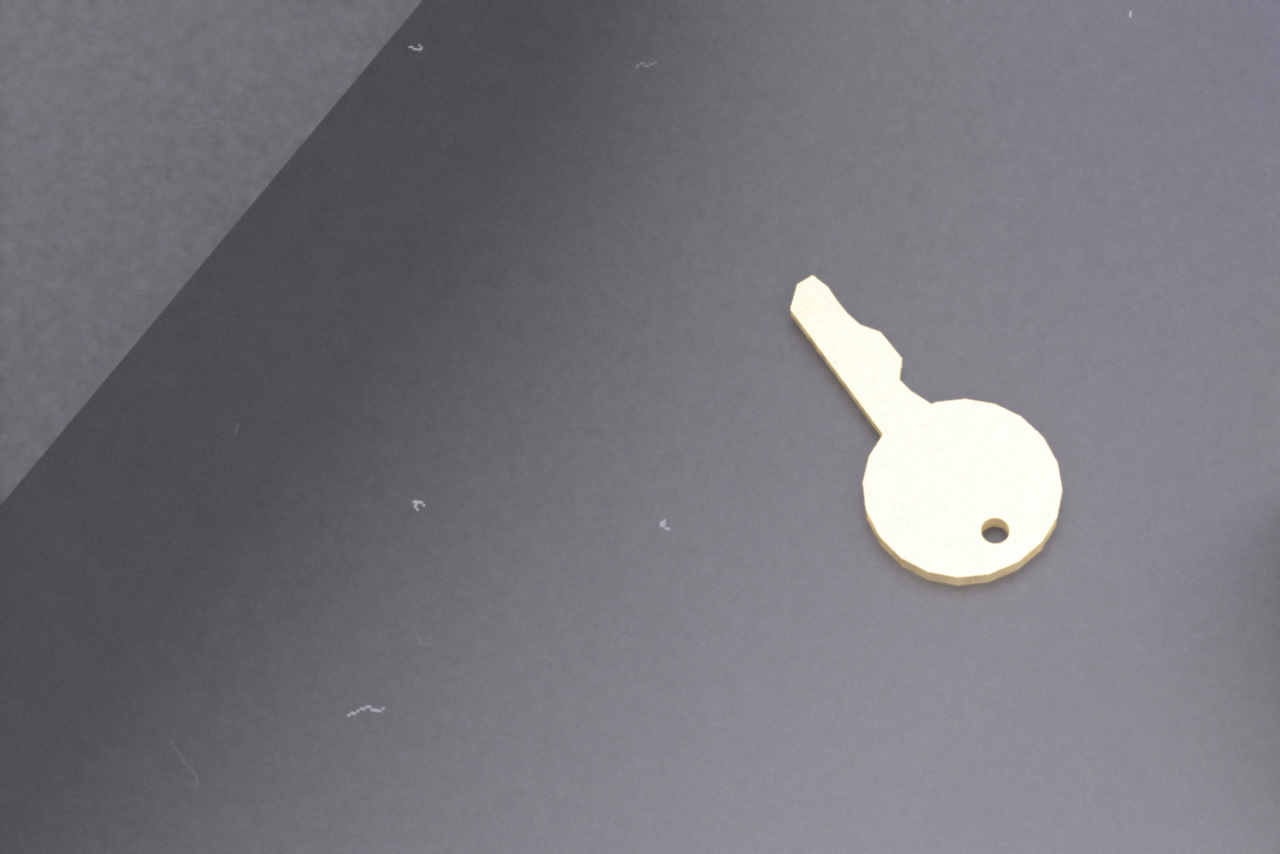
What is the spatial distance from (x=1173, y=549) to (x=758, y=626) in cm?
5.7

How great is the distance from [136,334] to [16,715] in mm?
61

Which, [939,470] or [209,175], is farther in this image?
[209,175]

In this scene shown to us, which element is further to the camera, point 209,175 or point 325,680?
point 209,175

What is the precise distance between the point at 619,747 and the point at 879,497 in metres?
0.050

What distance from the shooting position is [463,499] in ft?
1.015

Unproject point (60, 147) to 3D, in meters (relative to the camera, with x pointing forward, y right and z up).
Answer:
(0.293, -0.079, 0.038)

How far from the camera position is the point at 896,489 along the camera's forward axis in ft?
0.978

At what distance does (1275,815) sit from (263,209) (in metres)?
0.175

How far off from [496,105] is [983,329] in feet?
0.284

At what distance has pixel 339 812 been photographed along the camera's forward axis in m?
0.290

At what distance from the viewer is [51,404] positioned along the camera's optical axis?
31.8 centimetres

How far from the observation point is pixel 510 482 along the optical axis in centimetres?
31.0

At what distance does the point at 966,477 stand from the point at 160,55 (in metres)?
0.127

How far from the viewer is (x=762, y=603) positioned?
11.66 inches

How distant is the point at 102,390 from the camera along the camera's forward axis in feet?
1.069

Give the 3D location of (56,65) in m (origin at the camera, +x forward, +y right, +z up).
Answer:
(0.284, -0.077, 0.048)

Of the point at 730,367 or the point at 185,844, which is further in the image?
the point at 730,367

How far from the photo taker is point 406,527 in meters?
0.309

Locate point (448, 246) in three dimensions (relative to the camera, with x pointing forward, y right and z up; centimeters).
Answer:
(33.0, -2.9, 2.8)

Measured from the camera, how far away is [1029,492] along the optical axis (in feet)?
0.968
